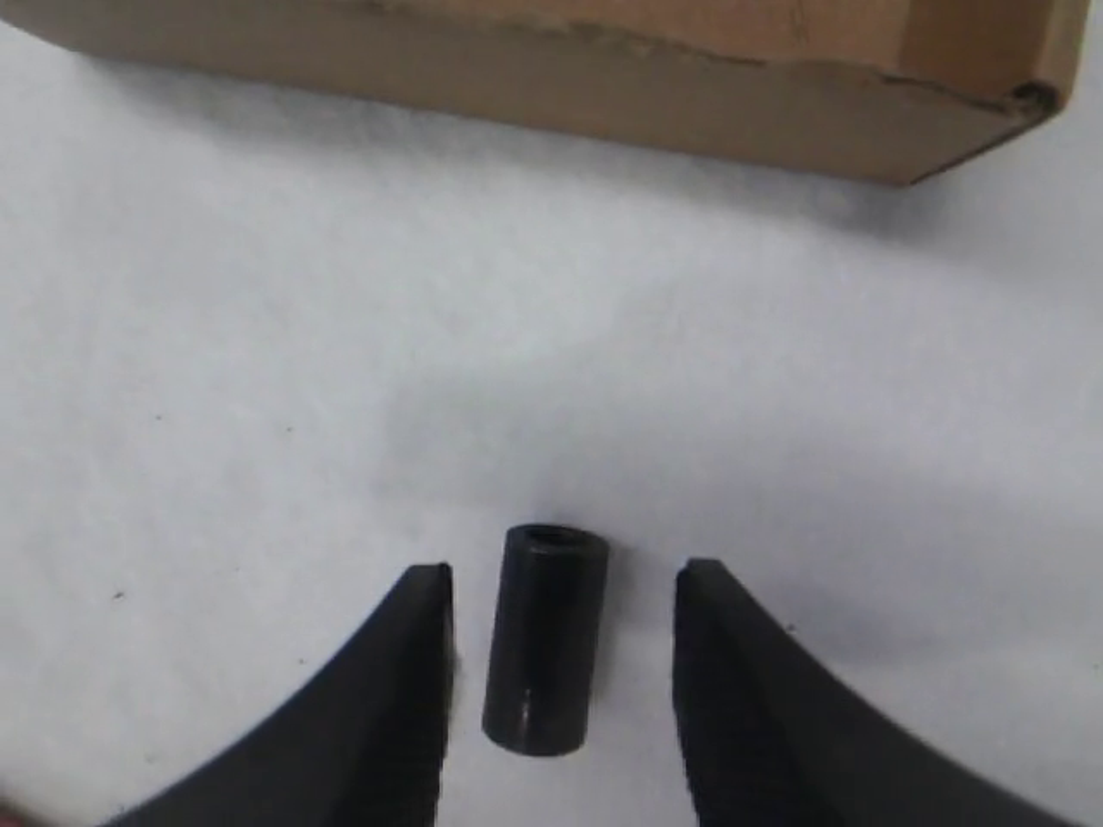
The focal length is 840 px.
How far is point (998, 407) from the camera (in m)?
0.15
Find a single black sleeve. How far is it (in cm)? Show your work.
Pixel: (545, 641)
Endpoints: (529, 756), (560, 525)
Size in pixels = sqrt((560 - 529)^2 + (756 - 525)^2) = 233 px
Actual size ≈ 3.8 cm
Depth = focal length * actual size / size in pixels = 840 * 3.8 / 233 = 13.7 cm
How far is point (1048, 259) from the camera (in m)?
0.15
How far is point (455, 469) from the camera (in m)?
0.15
